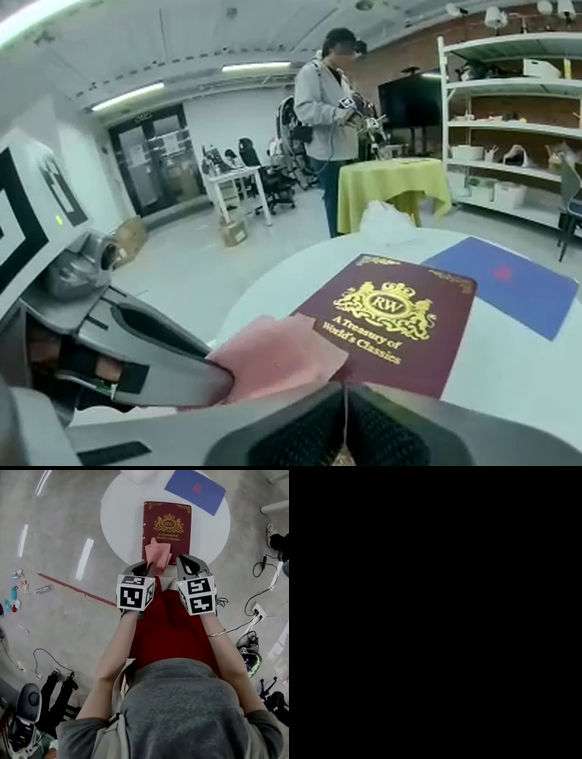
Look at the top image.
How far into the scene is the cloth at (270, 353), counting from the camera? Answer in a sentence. Seen from the camera, the cloth at (270, 353) lies at a depth of 0.149 metres.
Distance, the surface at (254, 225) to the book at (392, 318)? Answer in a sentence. The Euclidean distance from the surface at (254, 225) to the book at (392, 318) measures 3.127 metres.
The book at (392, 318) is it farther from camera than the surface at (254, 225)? no
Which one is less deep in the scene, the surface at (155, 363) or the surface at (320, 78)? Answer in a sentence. Looking at the surface at (155, 363) and the surface at (320, 78), the camera sits closer to the surface at (155, 363).
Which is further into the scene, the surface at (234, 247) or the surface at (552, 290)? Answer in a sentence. Of the two, the surface at (234, 247) and the surface at (552, 290), the farther is the surface at (234, 247).
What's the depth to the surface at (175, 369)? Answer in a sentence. The surface at (175, 369) appears at a camera distance of 0.104 metres.
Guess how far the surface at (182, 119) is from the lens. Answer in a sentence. Looking through the camera, the surface at (182, 119) is about 5.186 metres away.
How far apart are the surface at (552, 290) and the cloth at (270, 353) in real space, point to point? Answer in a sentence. Taking depth into account, the surface at (552, 290) and the cloth at (270, 353) are 0.354 metres apart.
